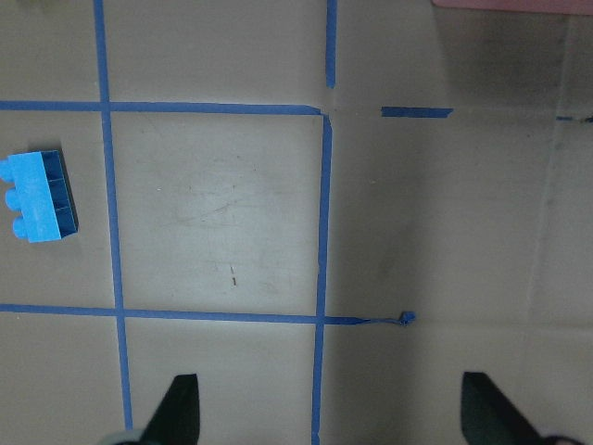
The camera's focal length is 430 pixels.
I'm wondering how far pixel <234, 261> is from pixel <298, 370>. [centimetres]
Roughly 15.7cm in a straight line.
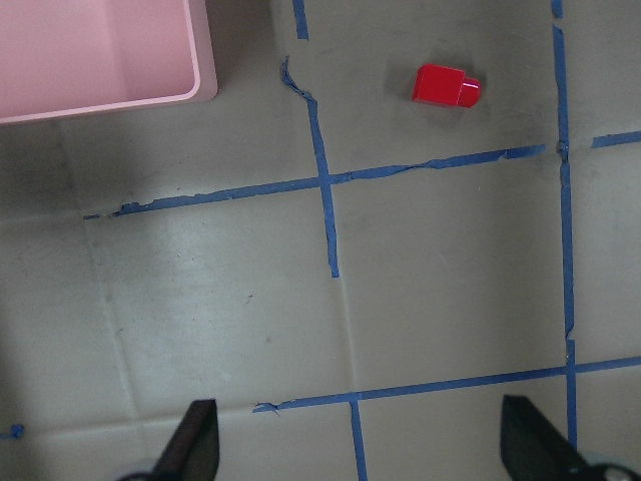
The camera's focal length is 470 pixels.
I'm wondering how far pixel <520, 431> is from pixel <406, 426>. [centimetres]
Roughly 42.5cm in a straight line.
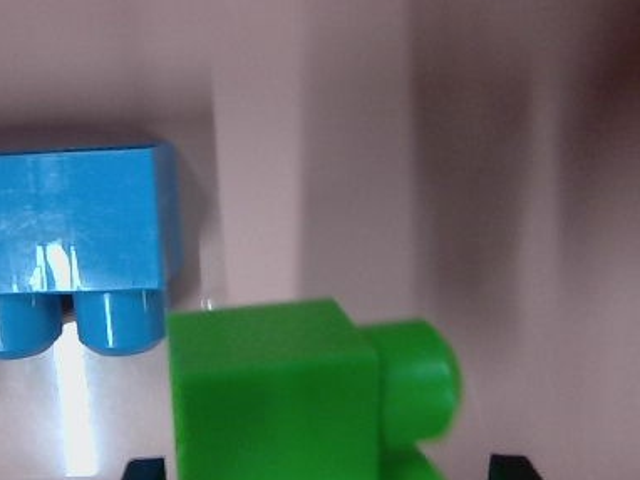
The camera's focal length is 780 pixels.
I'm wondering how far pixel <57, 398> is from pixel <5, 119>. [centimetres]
Roughly 9.0cm in a straight line.
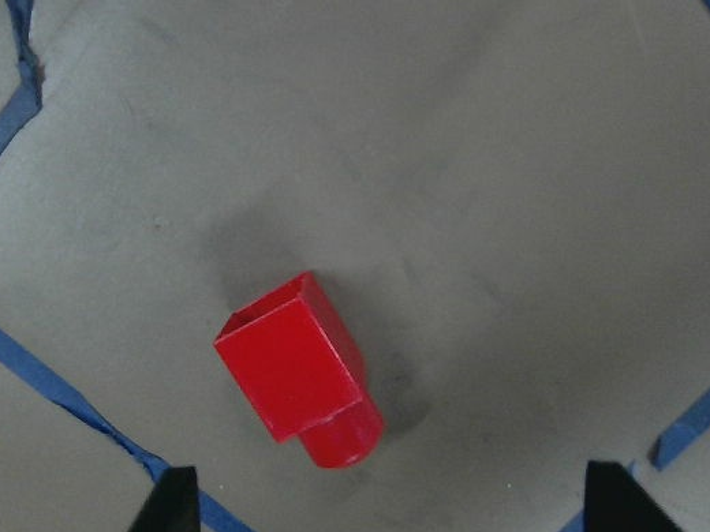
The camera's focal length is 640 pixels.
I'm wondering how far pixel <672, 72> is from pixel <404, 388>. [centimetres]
Roughly 13.2cm in a straight line.
